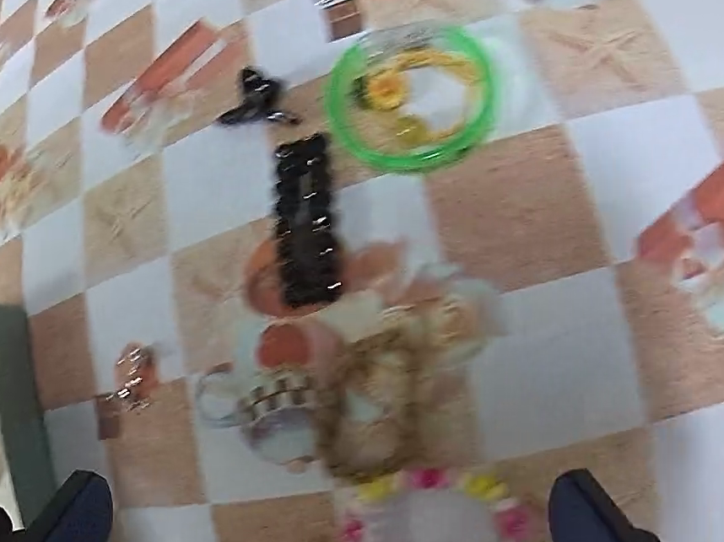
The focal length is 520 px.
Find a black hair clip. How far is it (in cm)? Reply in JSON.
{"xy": [308, 222], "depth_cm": 22.2}
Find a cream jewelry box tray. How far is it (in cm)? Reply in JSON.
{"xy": [4, 427], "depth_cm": 26.4}
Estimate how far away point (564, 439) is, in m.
0.184
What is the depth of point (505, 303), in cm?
19.7
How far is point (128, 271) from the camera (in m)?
0.270
